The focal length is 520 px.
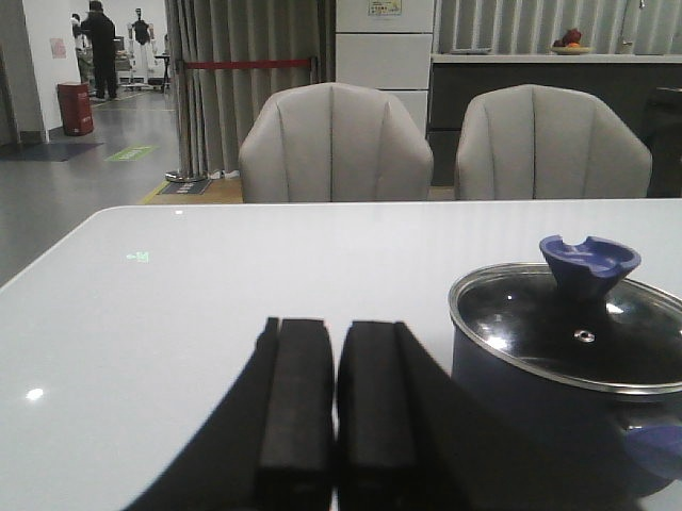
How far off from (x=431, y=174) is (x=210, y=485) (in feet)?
4.212

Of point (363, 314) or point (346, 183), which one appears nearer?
point (363, 314)

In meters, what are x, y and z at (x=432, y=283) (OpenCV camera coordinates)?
(0.108, 0.062, 0.624)

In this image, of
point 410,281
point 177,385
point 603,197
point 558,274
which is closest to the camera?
point 558,274

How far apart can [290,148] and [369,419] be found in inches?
51.63

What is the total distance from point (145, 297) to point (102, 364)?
129 millimetres

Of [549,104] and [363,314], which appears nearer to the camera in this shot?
[363,314]

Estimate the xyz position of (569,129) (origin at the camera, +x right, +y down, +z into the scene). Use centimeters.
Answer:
(59.3, -26.7, 136.9)

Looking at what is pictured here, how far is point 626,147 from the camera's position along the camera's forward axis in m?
1.300

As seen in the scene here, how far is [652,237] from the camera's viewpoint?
0.786 metres

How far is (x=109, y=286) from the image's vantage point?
0.607 m

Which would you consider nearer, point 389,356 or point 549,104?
point 389,356

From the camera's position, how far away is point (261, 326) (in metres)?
0.527

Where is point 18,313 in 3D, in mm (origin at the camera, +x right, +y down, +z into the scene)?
(-333, 84, 543)

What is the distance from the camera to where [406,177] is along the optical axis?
1.328m

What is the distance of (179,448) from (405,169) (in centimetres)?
104.6

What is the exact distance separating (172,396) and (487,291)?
26.6cm

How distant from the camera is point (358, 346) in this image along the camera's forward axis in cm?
9.9

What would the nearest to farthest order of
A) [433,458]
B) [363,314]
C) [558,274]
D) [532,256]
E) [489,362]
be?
[433,458]
[489,362]
[558,274]
[363,314]
[532,256]

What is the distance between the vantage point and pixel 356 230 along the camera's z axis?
807mm

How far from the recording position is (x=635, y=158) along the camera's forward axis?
128.9cm

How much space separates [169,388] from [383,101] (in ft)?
3.593

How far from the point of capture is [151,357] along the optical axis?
18.65 inches
